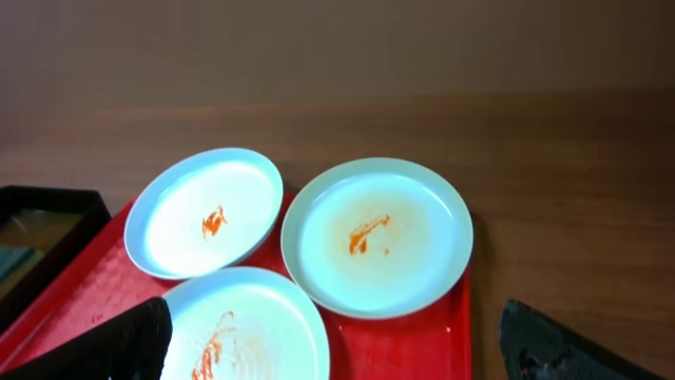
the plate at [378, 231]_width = 18.1 cm.
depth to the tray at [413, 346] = 27.4 cm.
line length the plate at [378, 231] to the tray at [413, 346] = 11.5 cm.
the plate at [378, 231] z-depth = 35.1 cm.
